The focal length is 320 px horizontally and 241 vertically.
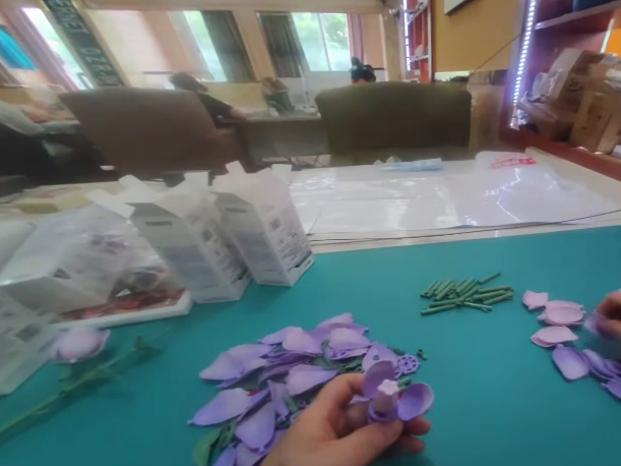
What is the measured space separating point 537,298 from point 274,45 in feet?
26.495

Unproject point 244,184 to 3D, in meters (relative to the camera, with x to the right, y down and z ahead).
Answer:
(-0.081, -0.086, 0.501)

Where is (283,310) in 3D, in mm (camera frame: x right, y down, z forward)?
(-33, 144, 484)

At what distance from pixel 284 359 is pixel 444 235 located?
0.435 m

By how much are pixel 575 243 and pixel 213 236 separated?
58.5 cm

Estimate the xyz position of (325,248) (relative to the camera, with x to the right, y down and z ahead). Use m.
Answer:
(0.031, 0.039, 0.635)

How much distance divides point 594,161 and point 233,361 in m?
1.030

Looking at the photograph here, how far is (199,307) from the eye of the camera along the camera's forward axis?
21.27 inches

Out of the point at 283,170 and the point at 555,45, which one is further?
the point at 555,45

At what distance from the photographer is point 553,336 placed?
292 mm

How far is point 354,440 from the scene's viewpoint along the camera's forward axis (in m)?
0.198

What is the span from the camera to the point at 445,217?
27.37 inches

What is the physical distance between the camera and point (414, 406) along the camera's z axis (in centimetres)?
20.7

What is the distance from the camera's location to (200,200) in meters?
0.473

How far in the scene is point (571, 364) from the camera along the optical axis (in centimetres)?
25.5

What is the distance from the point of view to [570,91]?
2.733 feet

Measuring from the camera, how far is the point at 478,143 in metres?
1.615

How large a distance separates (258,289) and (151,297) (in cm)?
14.9

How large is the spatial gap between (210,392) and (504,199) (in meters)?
0.743

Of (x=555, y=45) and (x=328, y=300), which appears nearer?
(x=328, y=300)
